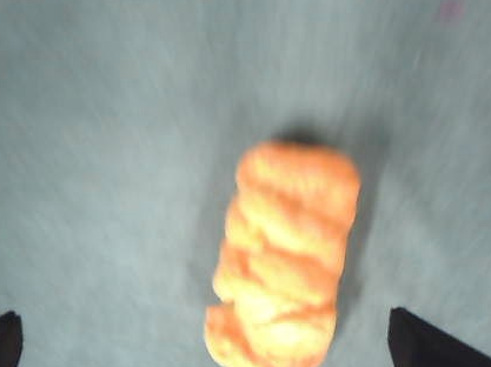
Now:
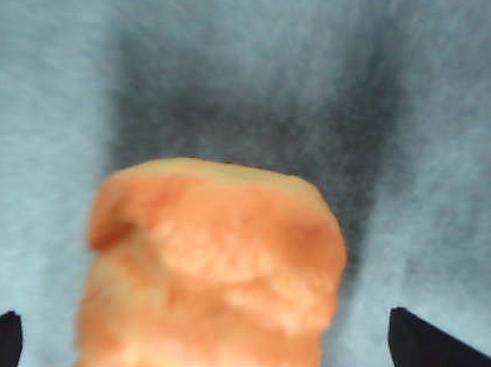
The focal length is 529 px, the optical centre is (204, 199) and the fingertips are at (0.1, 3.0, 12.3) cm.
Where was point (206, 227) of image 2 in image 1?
[295, 169]
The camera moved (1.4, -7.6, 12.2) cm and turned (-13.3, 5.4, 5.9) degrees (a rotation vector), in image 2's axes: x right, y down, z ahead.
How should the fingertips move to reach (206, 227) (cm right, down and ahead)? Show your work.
In image 1: (295, 169)
Lens distortion: small
With the camera's turn undone = (295, 169) rotated by (13.3, -5.4, -5.9) degrees = (237, 36)
Parallax in y = 36 - 227 = -191 px
Pixels from centre = 36 - 199 = -163 px
Depth = (focal length * move down - pixels from centre * move ahead) / parallax = (529 * (-7.6) - (-163) * 12.2) / (-191) = (-4020.4 - (-1988.6)) / (-191) = -2031.8 / (-191) = 10.6 cm
Right of the camera = (x - centre x) * depth / focal length = (206 - 204) * 10.6 / 529 = 0.0 cm
Down from the camera = (y - centre y) * depth / focal length = (227 - 199) * 10.6 / 529 = 0.6 cm
Offset = (right, down, depth) - fingertips = (0.0, 0.6, 10.6) - (0.1, 3.0, 12.3) = (-0.1, -2.4, -1.7) cm
Between the fingers? no
